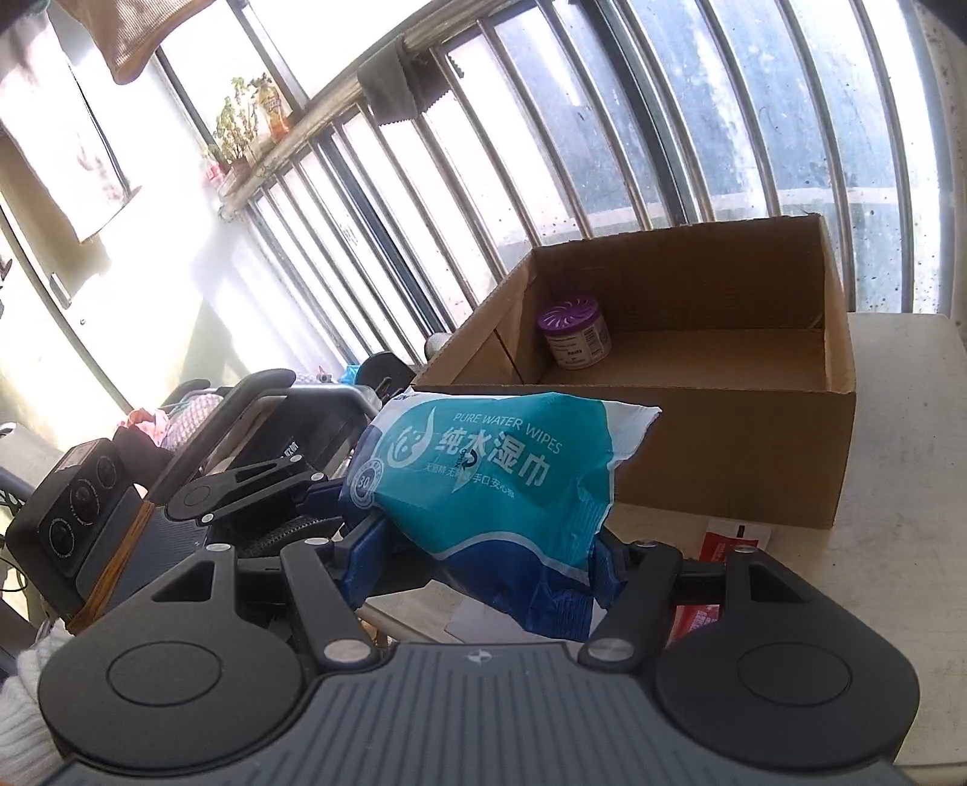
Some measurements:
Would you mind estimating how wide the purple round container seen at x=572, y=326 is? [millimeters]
62 millimeters wide.
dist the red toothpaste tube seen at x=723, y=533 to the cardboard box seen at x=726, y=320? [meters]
Around 0.225 meters.
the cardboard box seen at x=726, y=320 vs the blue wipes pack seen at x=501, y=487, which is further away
The farther one is the cardboard box.
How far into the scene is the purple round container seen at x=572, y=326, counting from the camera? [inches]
17.0 inches from the camera.
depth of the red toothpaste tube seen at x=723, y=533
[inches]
Roughly 9.8 inches.
